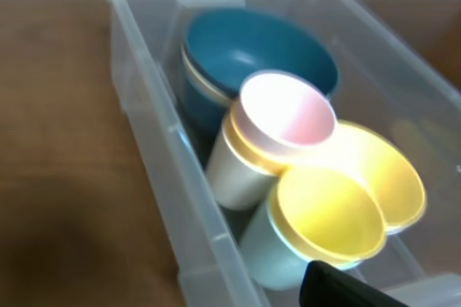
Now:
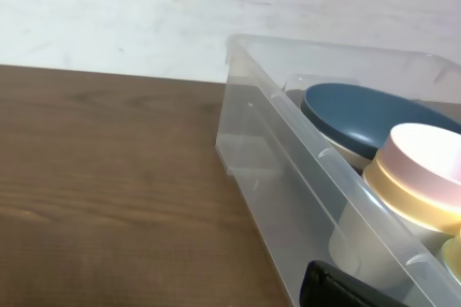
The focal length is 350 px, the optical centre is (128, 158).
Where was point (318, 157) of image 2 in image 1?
[169, 131]
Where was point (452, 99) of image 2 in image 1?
[321, 18]
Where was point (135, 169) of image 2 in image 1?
[30, 119]
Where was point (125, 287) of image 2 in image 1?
[25, 247]
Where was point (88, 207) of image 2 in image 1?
out of view
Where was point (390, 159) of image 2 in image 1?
[238, 117]
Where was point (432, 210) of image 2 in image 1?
[266, 161]
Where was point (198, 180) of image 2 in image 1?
[93, 123]
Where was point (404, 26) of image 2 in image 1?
out of view
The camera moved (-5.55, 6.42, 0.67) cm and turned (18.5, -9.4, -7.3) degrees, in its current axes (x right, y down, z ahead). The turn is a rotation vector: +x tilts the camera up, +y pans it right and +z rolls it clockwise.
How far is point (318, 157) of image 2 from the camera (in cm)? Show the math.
Match in image 1: (169, 131)
Lens distortion: small
Without the rotation = (169, 131) rotated by (-18.5, 9.4, 7.3) degrees = (227, 257)
Shift in y = 257 - 157 = 100 px
Pixels from centre = 257 - 158 = 99 px
Depth = (focal length * move down - pixels from centre * move ahead) / shift = (350 * 6.42 - 99 * 0.67) / 100 = (2247 - 66.33) / 100 = 2180.67 / 100 = 21.8 cm
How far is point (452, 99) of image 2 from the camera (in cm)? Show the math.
Match in image 1: (321, 18)
Lens distortion: too large to triangulate
Estimated depth ≈ 37.7 cm
